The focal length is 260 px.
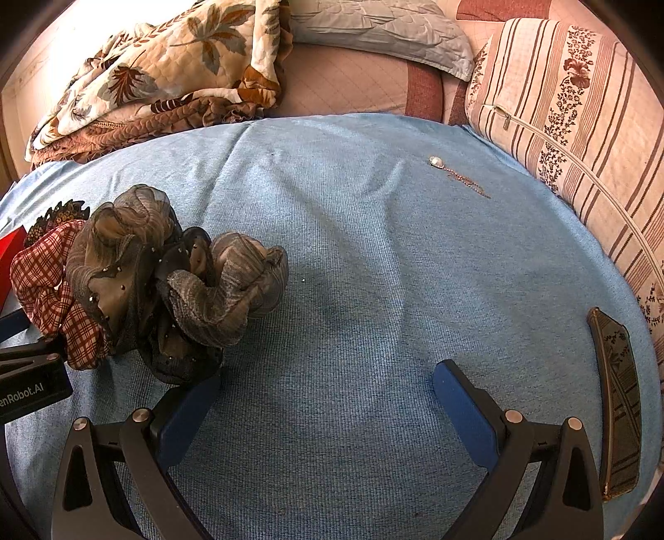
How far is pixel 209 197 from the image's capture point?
195mm

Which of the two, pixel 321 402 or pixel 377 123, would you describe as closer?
pixel 321 402

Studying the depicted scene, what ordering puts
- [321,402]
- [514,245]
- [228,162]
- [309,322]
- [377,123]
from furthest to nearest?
[377,123] → [228,162] → [514,245] → [309,322] → [321,402]

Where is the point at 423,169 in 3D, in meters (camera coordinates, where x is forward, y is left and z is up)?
(0.245, -0.105, 0.129)

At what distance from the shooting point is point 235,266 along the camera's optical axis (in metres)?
0.09

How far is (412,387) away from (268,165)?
9.17 inches

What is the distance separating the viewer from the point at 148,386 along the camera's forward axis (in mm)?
95

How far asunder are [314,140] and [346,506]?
0.34 meters

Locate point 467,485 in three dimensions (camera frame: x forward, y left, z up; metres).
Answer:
(0.073, -0.061, -0.086)

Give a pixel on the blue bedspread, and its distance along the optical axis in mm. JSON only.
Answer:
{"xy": [373, 257], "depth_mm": 155}

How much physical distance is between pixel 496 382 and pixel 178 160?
14.62 inches

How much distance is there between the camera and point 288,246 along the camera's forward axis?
158mm

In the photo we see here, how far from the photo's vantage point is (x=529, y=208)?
0.746 feet

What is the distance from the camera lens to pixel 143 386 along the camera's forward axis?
9.5 cm

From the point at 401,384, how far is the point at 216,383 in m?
0.08

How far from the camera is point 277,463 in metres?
0.08

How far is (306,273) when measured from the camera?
14.5 centimetres

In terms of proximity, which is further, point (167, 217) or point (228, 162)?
point (228, 162)

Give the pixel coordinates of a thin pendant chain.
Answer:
(460, 176)
